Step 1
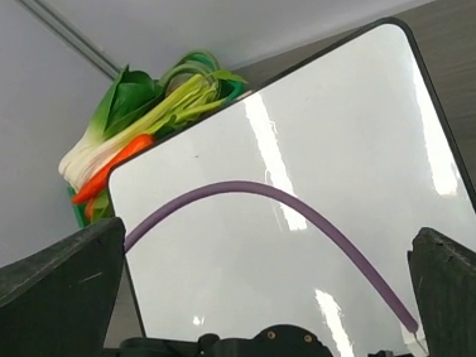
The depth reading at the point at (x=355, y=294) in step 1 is 455 millimetres.
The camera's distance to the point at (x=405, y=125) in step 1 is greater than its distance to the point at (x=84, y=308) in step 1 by 300 millimetres.
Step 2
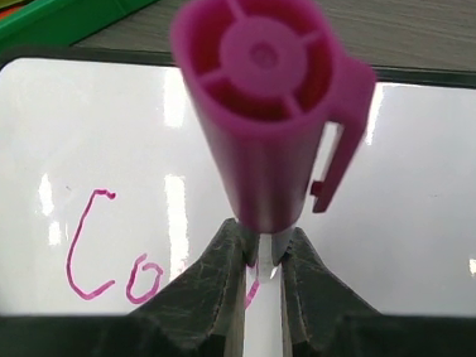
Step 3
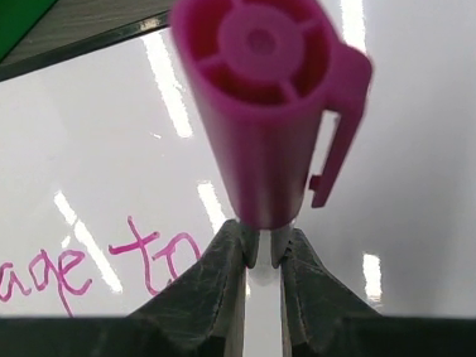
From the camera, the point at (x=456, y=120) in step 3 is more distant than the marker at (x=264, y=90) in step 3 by 97 millimetres.
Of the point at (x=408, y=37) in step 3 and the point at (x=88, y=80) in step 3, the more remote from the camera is the point at (x=88, y=80) in step 3.
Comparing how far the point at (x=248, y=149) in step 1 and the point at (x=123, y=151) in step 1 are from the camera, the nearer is the point at (x=248, y=149) in step 1.
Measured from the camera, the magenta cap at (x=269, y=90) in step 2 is 48 millimetres away.
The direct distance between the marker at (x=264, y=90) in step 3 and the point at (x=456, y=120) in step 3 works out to 117 millimetres.
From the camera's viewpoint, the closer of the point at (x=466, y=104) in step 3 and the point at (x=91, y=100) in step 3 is the point at (x=466, y=104) in step 3.
